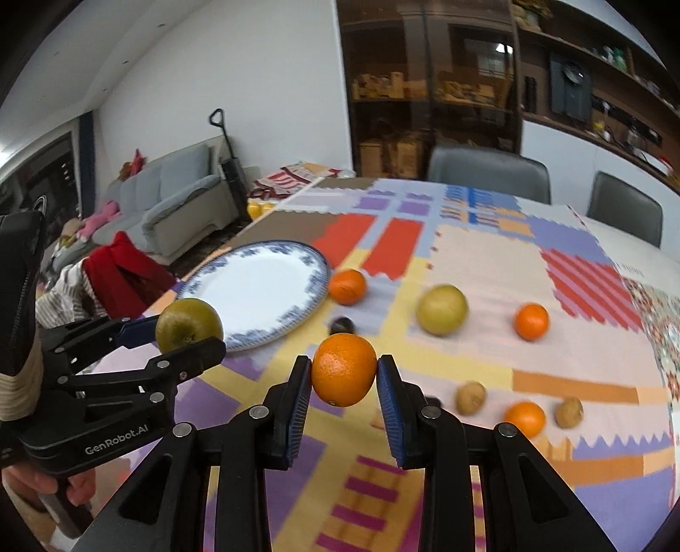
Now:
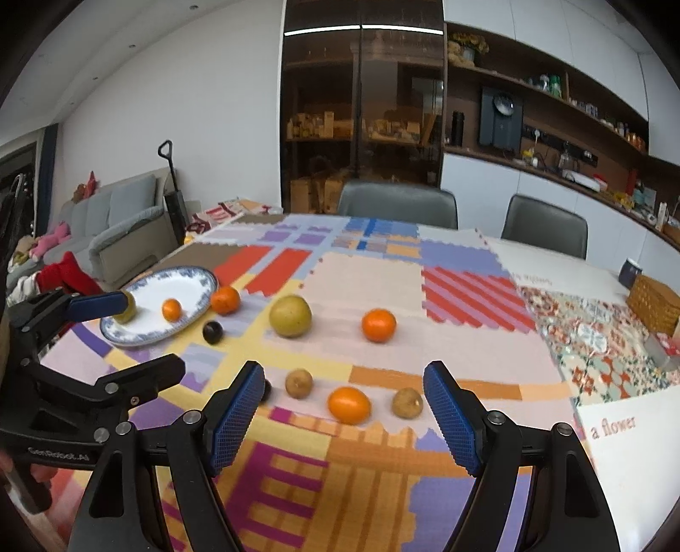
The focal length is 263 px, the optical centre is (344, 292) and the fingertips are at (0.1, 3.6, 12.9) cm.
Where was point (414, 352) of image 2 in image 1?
[561, 351]
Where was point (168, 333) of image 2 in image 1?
[278, 333]
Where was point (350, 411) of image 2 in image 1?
[532, 429]
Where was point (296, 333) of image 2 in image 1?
[447, 331]
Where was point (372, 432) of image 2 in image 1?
[541, 446]
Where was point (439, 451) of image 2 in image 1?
[594, 459]
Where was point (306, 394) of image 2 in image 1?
[476, 410]
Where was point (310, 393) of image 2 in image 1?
[481, 408]
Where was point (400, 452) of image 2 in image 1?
[563, 465]
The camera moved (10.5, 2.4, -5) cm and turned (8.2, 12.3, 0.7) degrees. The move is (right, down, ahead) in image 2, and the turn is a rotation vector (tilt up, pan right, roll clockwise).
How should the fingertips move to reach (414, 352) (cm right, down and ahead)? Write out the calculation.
Match in image 1: (561, 351)
Lens distortion: too large to triangulate
Estimated depth ≈ 28.6 cm
Right of the camera ≈ 7.9 cm
Down from the camera ≈ 6.7 cm
From the fingertips = (right, down, depth) - fingertips = (7.9, 6.7, 28.6) - (0.1, 3.6, 12.9) = (7.8, 3.1, 15.7) cm
Between the fingers? no
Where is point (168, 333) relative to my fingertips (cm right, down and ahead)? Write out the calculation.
Match in image 1: (278, 333)
Lens distortion: too large to triangulate
Estimated depth ≈ 27.1 cm
Right of the camera ≈ -21.8 cm
Down from the camera ≈ 5.0 cm
From the fingertips = (right, down, depth) - fingertips = (-21.8, 5.0, 27.1) - (0.1, 3.6, 12.9) = (-21.9, 1.4, 14.2) cm
Between the fingers? no
